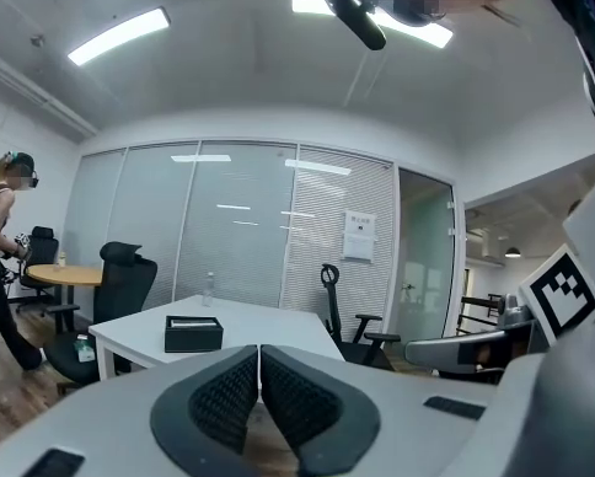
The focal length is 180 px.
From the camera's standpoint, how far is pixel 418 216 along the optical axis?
2119 millimetres

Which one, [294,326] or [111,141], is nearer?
[294,326]

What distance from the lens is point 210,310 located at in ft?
3.33

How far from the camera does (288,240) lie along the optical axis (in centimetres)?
176.2

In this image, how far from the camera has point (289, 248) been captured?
5.747 feet

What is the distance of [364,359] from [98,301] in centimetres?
187.6

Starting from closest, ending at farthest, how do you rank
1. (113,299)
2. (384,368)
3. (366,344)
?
(113,299), (384,368), (366,344)

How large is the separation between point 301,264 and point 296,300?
1.114ft

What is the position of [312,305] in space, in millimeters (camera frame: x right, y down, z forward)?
(158, 628, 1700)

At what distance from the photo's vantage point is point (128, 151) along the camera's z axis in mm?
1692

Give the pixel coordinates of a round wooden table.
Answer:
[68,275]

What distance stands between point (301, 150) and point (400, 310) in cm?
203.6

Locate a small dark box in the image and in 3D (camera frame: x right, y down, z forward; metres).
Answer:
(194, 336), at (-0.335, 0.329, 0.505)

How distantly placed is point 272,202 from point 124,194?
5.890 ft

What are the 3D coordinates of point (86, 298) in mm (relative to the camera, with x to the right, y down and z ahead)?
(-2620, 710, 1328)

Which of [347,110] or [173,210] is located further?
[347,110]

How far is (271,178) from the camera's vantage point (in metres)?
1.84

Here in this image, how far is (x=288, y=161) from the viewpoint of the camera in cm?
189.1

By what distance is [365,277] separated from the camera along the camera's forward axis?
5.934 feet
